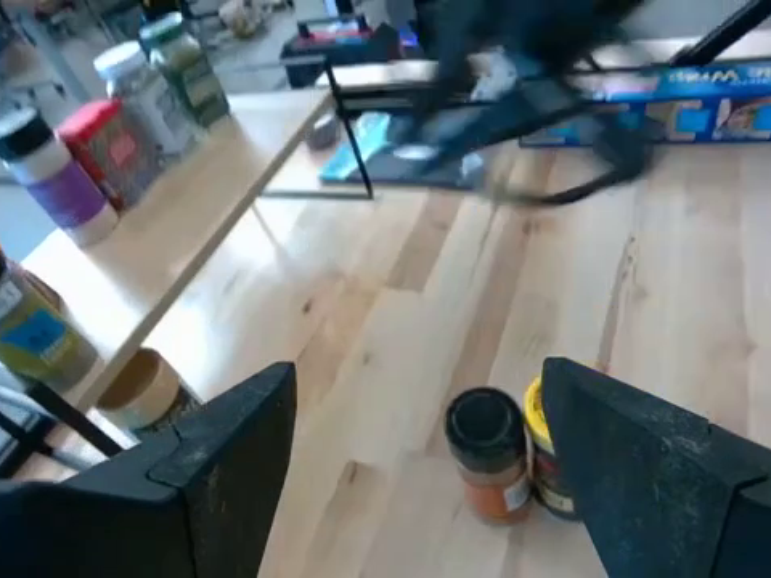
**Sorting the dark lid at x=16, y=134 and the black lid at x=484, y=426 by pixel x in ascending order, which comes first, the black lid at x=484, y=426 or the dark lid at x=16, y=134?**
the dark lid

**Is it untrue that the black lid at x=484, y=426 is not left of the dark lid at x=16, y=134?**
no

